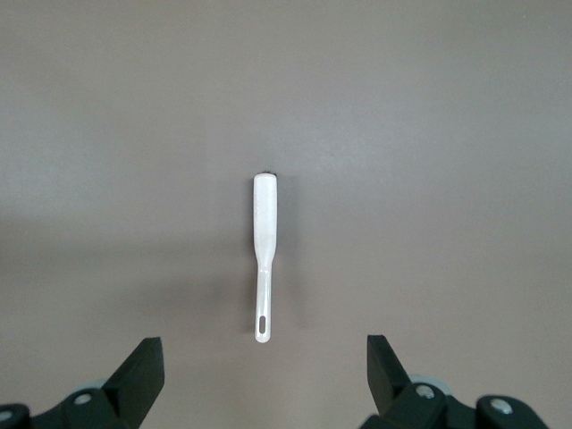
What's the depth to the spot at (321, 23)? A rough figure will do.
0.60 metres
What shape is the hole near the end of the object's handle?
A narrow, elongated oval
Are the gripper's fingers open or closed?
The gripper's fingers are open, with a wide gap between them.
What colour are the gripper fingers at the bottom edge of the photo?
The gripper fingers are black.
what is distance of the spot at (444, 263) to the camera
A rough figure will do.
0.64 metres
Range to the spot @ (264, 241)? A rough figure will do.
0.59 metres
dist the spot at (321, 23) to the spot @ (264, 241)? A rough figure will do.
0.39 metres
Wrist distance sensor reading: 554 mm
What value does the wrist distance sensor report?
The wrist distance sensor reports 554 mm.
